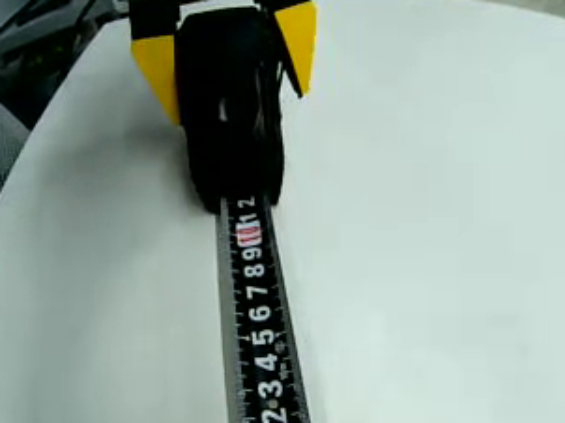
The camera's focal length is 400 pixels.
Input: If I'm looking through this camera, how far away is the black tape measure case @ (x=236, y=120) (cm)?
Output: 17.0
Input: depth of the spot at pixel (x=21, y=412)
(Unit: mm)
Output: 120
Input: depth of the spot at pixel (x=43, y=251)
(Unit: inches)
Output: 7.0
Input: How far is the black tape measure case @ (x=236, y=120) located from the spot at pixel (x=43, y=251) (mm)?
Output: 120
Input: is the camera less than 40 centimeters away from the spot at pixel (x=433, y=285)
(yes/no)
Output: yes
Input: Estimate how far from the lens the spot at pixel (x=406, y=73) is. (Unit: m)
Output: 0.289
